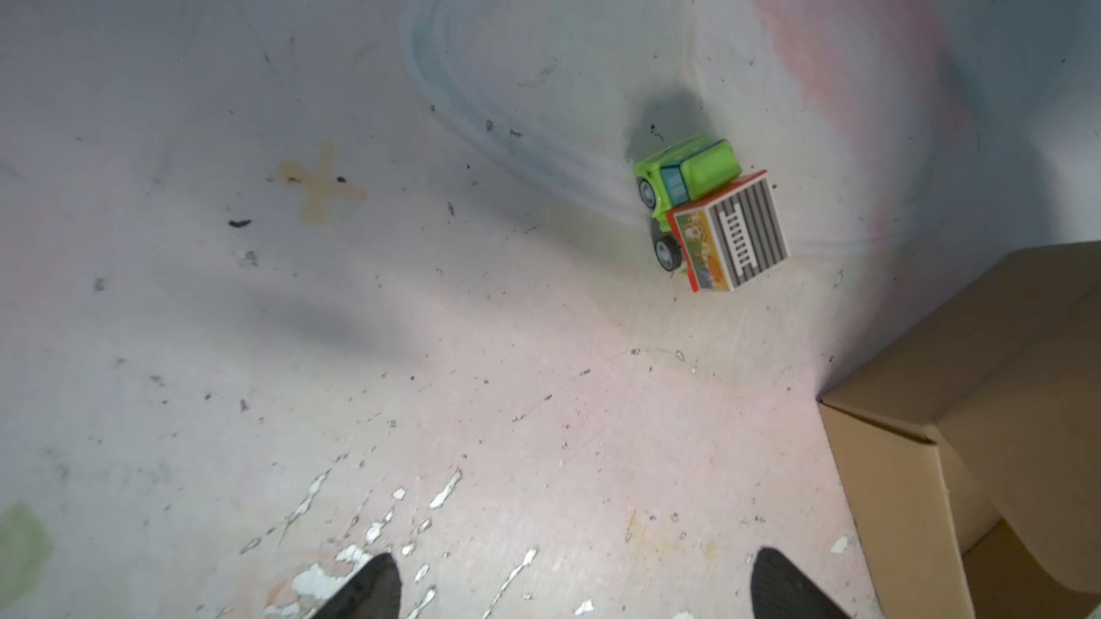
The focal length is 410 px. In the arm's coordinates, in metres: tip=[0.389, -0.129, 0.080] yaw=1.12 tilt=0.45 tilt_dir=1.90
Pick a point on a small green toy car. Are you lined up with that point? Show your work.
Small green toy car: at (693, 167)
Going straight down, the gripper lands at: (509, 441)
Error right in the picture ≈ 0.057 m
Error up in the picture ≈ 0.093 m
Picture right, in the arm's axes = (cos(yaw), sin(yaw)) = (cos(1.12), sin(1.12)) = (0.436, 0.900)
Picture up, in the arm's axes = (-sin(yaw), cos(yaw)) = (-0.900, 0.436)
Move = error right · picture right + error up · picture up = 0.057 · (0.436, 0.900) + 0.093 · (-0.900, 0.436) = (-0.059, 0.092) m
New position = tip + move = (0.389, -0.129) + (-0.059, 0.092) = (0.330, -0.037) m
Length of the move = √((-0.059)² + 0.092²) = 0.109 m
Lined up (within 0.02 m)? 0.109 ≥ 0.02, so no
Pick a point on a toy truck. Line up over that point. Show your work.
Toy truck: at (713, 211)
Going straight down, the gripper lands at: (509, 441)
Error right in the picture ≈ 0.058 m
Error up in the picture ≈ 0.079 m
Picture right, in the arm's axes = (cos(yaw), sin(yaw)) = (cos(1.12), sin(1.12)) = (0.436, 0.900)
Picture up, in the arm's axes = (-sin(yaw), cos(yaw)) = (-0.900, 0.436)
Move = error right · picture right + error up · picture up = 0.058 · (0.436, 0.900) + 0.079 · (-0.900, 0.436) = (-0.046, 0.087) m
New position = tip + move = (0.389, -0.129) + (-0.046, 0.087) = (0.343, -0.042) m
Length of the move = √((-0.046)² + 0.087²) = 0.098 m
Lined up before the move (within 0.02 m)? 0.098 ≥ 0.02, so no
